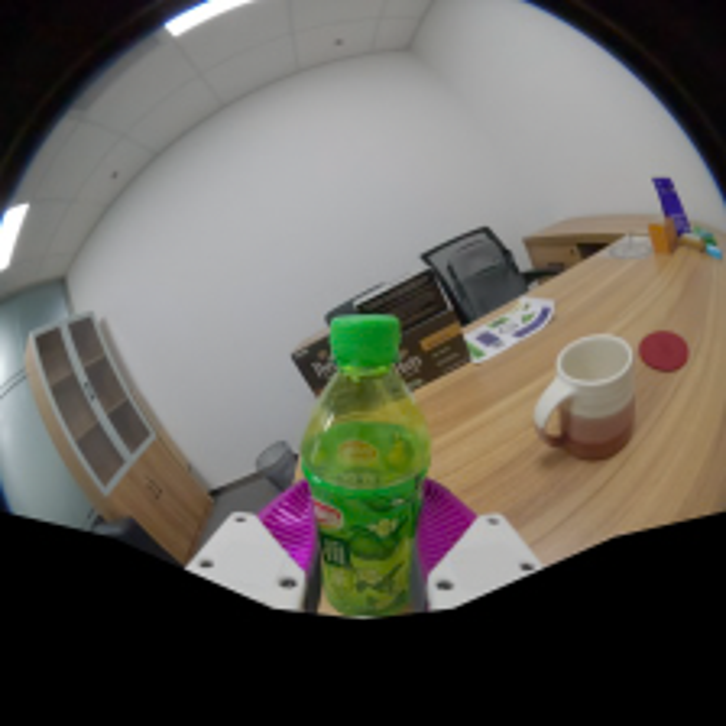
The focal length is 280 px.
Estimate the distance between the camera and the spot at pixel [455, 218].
5.0 feet
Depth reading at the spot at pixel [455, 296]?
4.0 feet
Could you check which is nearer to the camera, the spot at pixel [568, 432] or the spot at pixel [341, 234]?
The spot at pixel [568, 432]
